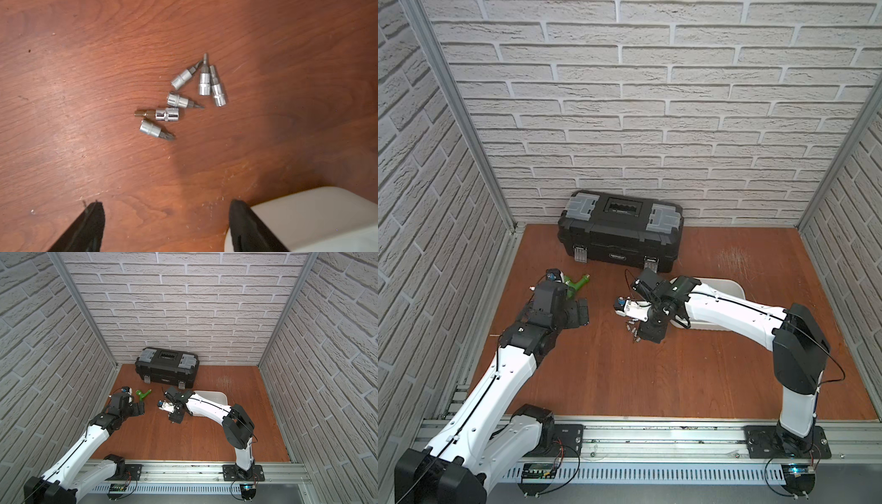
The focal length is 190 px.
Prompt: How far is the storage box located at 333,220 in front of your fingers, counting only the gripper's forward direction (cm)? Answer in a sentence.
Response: Along the tool axis, the storage box located at 333,220 sits beyond the tool tip by 2.8 cm.

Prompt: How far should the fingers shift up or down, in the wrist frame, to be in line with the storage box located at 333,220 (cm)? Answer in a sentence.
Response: In tool coordinates, the vertical delta from the gripper's pointing axis to the storage box located at 333,220 is 4.5 cm down.

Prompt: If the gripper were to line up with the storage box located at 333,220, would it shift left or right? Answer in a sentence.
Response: In this image, the storage box located at 333,220 sits on the gripper's right.

